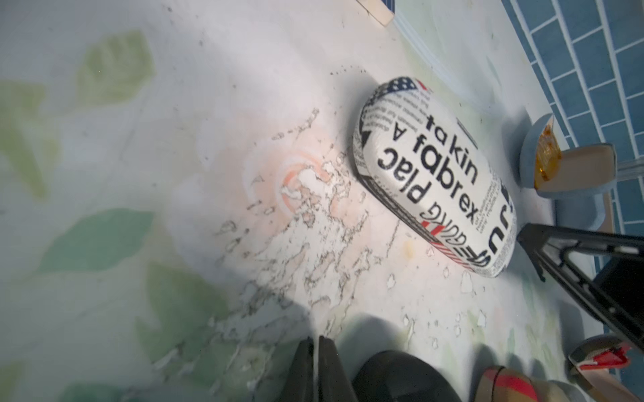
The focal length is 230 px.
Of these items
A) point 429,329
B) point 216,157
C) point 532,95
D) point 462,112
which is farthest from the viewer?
point 532,95

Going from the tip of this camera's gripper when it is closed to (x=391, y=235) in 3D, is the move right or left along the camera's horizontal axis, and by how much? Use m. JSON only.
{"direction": "right", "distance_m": 0.047}

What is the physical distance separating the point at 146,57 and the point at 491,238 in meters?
0.198

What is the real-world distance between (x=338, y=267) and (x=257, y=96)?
8.5 cm

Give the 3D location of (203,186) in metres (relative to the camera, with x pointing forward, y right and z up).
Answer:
(0.084, -0.042, 0.010)

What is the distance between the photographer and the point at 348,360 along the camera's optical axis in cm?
11.0

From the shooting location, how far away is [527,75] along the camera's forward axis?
39.3 centimetres

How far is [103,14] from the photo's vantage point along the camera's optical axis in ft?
0.242

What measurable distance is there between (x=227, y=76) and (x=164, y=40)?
0.89 inches

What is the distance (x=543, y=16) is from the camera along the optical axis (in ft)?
1.298

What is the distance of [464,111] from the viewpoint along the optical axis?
22.3 centimetres

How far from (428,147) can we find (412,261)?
0.227ft

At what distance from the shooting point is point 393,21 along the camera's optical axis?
0.170 meters

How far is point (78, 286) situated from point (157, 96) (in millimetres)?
61

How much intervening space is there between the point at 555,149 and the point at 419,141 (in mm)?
332

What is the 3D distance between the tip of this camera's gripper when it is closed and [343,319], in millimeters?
21

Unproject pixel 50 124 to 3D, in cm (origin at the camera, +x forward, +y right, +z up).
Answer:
(6.4, -7.6, 2.4)

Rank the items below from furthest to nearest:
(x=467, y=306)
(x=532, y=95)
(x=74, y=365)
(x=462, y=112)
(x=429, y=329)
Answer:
(x=532, y=95)
(x=462, y=112)
(x=467, y=306)
(x=429, y=329)
(x=74, y=365)

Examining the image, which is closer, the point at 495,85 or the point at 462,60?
the point at 462,60

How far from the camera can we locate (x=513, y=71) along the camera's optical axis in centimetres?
34.3

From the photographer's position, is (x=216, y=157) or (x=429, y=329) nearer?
(x=216, y=157)

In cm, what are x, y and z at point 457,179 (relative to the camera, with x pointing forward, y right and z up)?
(12.6, 8.0, 1.8)

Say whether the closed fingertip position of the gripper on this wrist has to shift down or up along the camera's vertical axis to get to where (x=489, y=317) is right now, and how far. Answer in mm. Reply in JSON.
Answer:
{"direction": "down", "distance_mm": 36}

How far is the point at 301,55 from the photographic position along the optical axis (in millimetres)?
117

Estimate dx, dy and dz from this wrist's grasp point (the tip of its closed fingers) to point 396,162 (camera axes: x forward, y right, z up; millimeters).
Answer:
(17, 40, 74)

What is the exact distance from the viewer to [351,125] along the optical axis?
0.433 feet

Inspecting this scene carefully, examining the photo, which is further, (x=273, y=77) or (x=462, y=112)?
(x=462, y=112)
